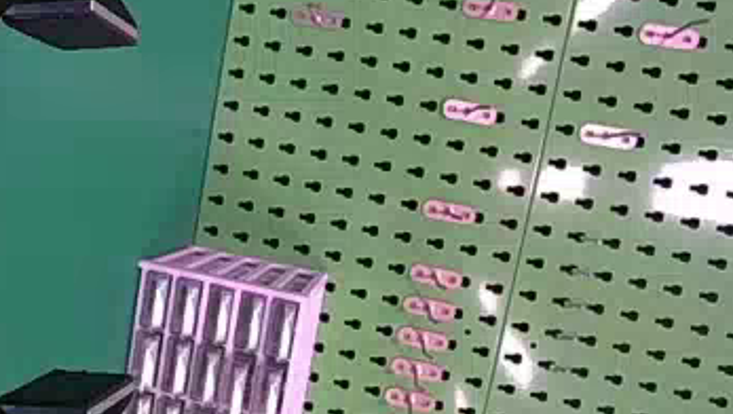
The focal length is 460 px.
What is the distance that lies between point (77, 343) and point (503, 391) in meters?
0.582

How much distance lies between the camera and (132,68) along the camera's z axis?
475mm

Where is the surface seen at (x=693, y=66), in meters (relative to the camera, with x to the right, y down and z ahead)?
(0.457, -0.197, 0.647)

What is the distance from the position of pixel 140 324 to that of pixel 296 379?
21.4 cm

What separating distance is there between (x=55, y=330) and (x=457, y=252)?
51.2cm

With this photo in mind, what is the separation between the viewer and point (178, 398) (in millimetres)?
568

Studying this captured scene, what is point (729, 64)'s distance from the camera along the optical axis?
644 millimetres

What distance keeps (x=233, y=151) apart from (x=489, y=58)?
0.407 m

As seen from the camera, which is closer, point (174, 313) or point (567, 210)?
point (174, 313)

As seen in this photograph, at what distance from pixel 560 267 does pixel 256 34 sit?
577 mm

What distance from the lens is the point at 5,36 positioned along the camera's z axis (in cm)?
32.0

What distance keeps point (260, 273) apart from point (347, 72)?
321mm

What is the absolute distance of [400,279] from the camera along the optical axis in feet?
2.292

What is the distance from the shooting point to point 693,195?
66.0cm

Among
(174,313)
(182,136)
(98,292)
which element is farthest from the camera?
(182,136)

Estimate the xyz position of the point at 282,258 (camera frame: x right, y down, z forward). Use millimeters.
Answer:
(-132, 81, 708)

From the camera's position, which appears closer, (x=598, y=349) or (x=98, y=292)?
(x=98, y=292)

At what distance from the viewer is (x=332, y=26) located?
0.679 meters

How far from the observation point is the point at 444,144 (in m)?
0.679

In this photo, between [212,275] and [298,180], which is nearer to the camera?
[212,275]

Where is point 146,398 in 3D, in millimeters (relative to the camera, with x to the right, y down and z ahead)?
(-283, 246, 573)

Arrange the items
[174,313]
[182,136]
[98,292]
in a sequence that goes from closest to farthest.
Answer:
1. [98,292]
2. [174,313]
3. [182,136]

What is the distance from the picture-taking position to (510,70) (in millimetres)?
666
